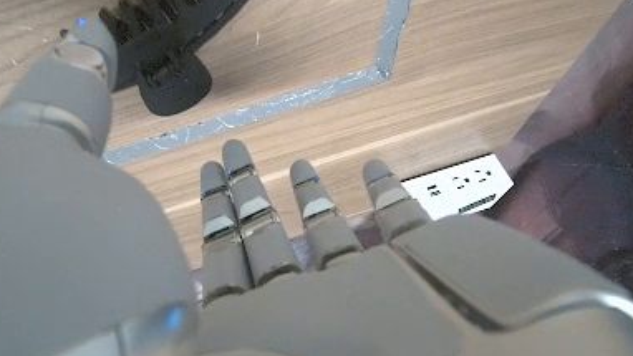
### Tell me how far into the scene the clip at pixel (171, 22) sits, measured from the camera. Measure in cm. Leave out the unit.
17.1

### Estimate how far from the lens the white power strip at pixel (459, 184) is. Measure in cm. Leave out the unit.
50.3

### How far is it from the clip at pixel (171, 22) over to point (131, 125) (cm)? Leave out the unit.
10.8

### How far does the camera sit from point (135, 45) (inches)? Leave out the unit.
6.3

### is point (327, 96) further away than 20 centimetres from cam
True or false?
true

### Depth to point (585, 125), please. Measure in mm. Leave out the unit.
599

